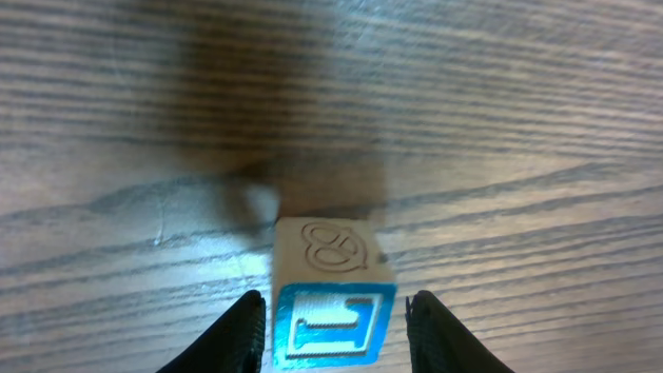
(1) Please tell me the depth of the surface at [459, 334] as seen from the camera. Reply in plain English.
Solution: Relative to the camera, the surface at [459, 334] sits at a depth of 68 mm.
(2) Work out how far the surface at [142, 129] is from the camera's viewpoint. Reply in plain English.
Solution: The distance from the camera to the surface at [142, 129] comes out to 87 mm.
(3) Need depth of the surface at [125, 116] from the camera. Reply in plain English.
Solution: The surface at [125, 116] has a depth from the camera of 85 mm.
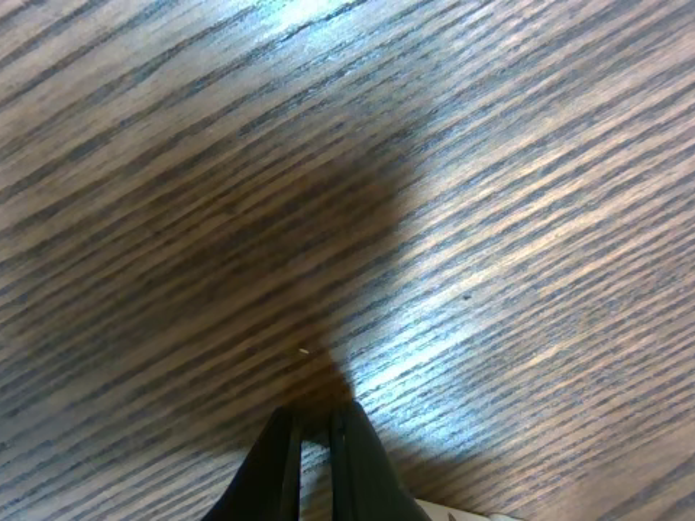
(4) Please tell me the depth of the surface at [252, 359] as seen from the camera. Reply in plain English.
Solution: Relative to the camera, the surface at [252, 359] sits at a depth of 89 mm.
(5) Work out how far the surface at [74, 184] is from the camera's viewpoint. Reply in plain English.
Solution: The distance from the camera to the surface at [74, 184] comes out to 75 mm.
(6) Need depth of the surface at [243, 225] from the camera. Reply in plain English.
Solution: The surface at [243, 225] has a depth from the camera of 82 mm.
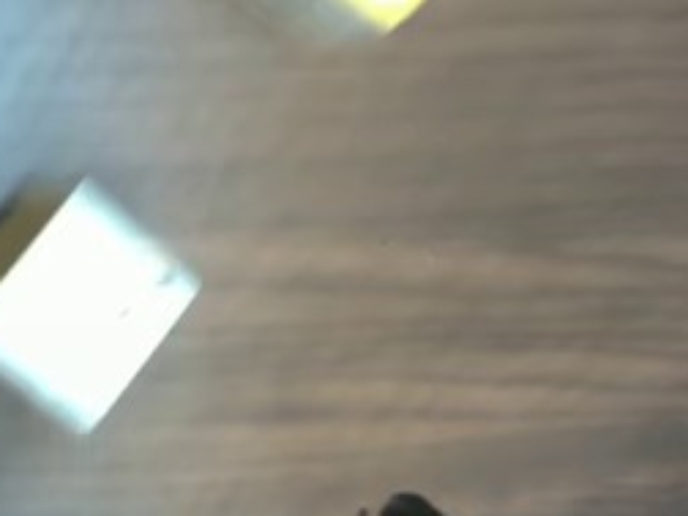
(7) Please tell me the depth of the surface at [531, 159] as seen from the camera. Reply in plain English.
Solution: Relative to the camera, the surface at [531, 159] sits at a depth of 247 mm.
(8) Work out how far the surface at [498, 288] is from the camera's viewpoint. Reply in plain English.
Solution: The distance from the camera to the surface at [498, 288] comes out to 246 mm.
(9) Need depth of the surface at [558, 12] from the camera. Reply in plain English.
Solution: The surface at [558, 12] has a depth from the camera of 246 mm.
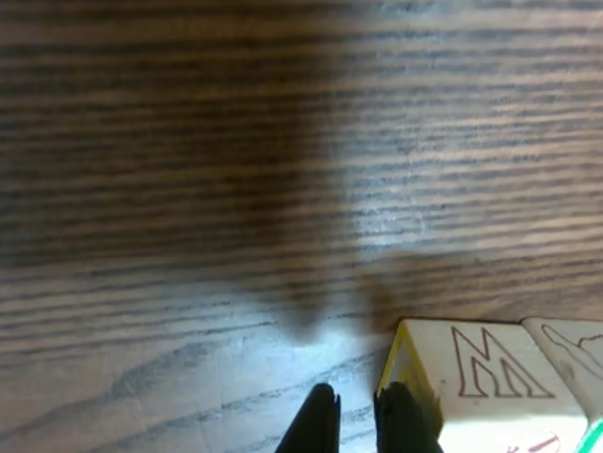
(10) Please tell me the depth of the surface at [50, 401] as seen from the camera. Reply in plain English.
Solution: Relative to the camera, the surface at [50, 401] sits at a depth of 109 mm.
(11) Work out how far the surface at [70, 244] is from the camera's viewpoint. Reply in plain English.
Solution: The distance from the camera to the surface at [70, 244] comes out to 91 mm.
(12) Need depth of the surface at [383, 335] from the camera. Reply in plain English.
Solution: The surface at [383, 335] has a depth from the camera of 107 mm.
